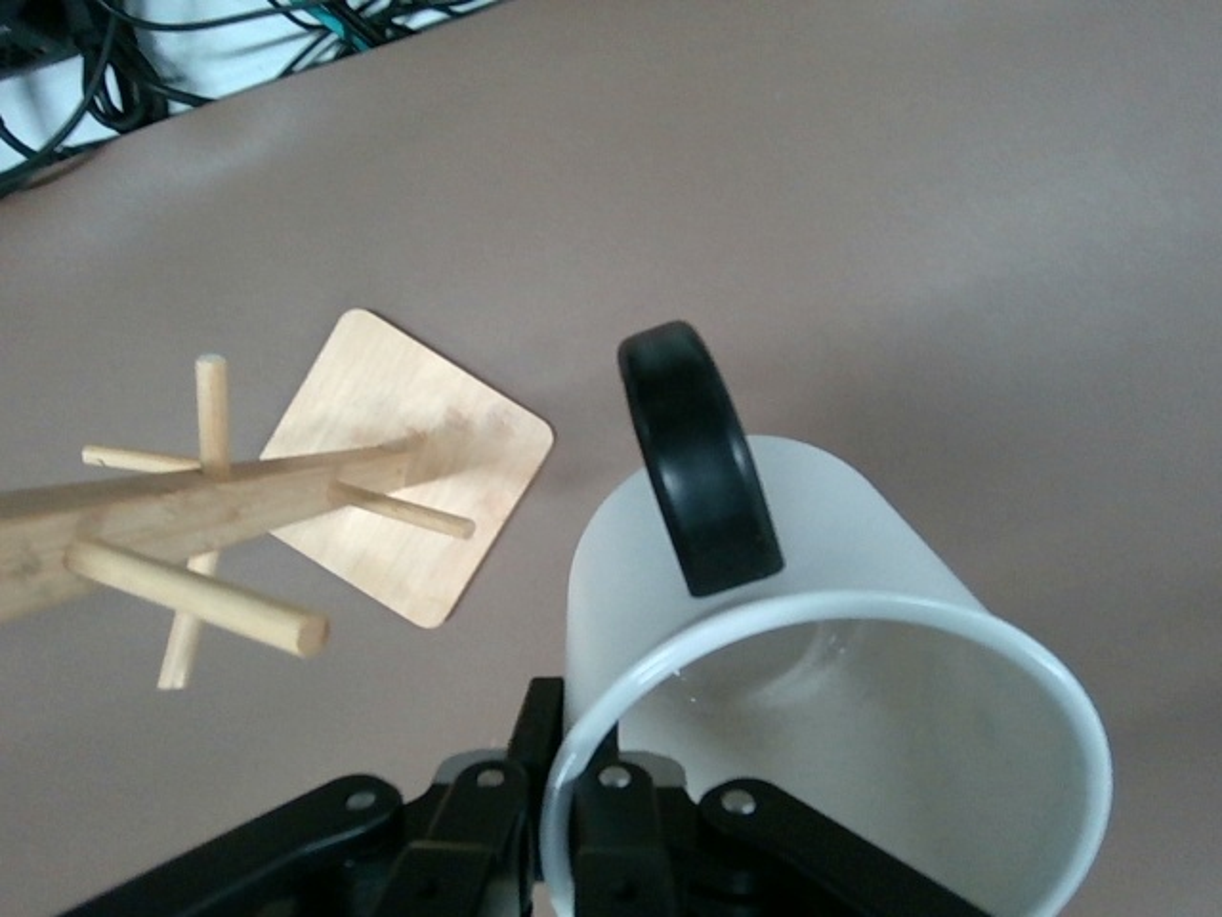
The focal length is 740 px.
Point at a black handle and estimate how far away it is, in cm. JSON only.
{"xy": [690, 430], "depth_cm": 11.7}
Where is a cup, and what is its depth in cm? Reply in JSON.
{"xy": [846, 677], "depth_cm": 20.2}
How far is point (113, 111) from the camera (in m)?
0.475
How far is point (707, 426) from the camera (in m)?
0.117
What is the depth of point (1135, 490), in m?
0.488
